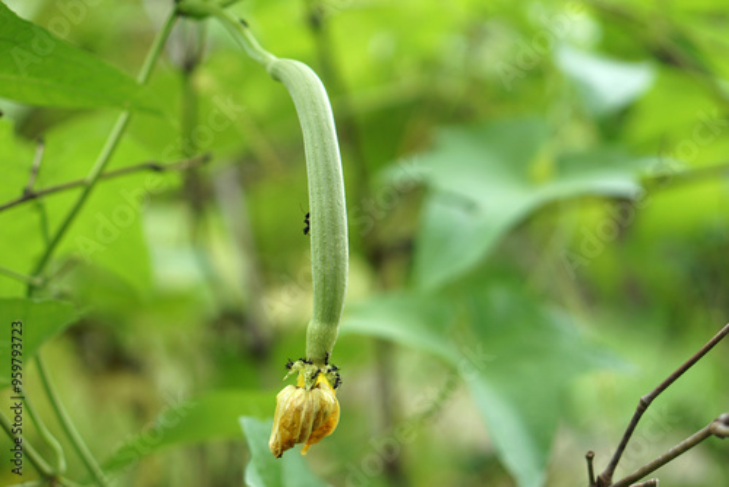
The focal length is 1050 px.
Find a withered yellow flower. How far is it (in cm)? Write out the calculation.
Pixel: (305, 410)
Edges: (279, 457), (327, 369)
Span in pixels = sqrt((327 - 279)^2 + (457 - 369)^2) = 100 px
Physical span: about 2.9 cm
Distance from the camera = focal length * physical span / span in pixels = 1050 * 2.9 / 100 = 30.4 cm
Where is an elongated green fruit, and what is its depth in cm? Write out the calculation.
Pixel: (321, 203)
Edges: (306, 66), (324, 360)
Span in pixels = sqrt((324 - 306)^2 + (360 - 66)^2) = 295 px
Physical span: about 8.2 cm
Distance from the camera = focal length * physical span / span in pixels = 1050 * 8.2 / 295 = 29.2 cm
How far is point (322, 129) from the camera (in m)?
0.294
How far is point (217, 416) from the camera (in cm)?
42.1
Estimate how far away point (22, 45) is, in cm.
34.4
